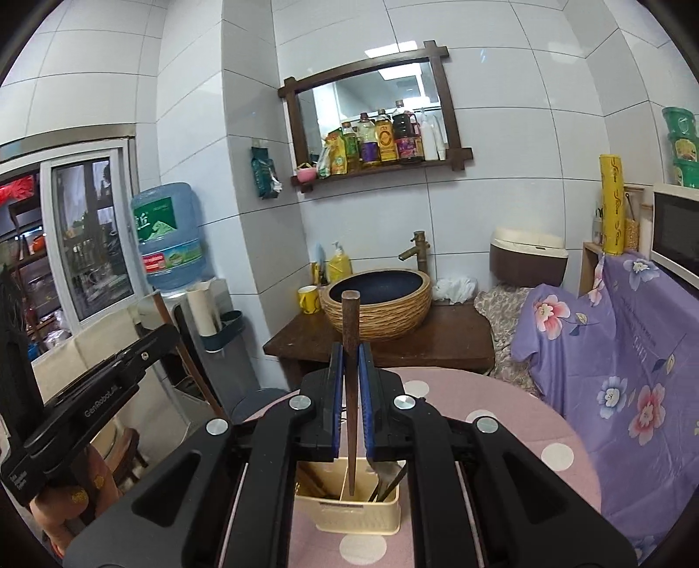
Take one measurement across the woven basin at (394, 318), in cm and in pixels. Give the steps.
Actual size ≈ 35.1 cm
Opposite edges: (323, 310), (431, 300)
Size in pixels = √((431 - 323)² + (310 - 300)²) = 108 px
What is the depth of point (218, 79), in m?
0.70
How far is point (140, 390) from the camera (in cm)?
82.0
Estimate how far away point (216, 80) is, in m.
0.70
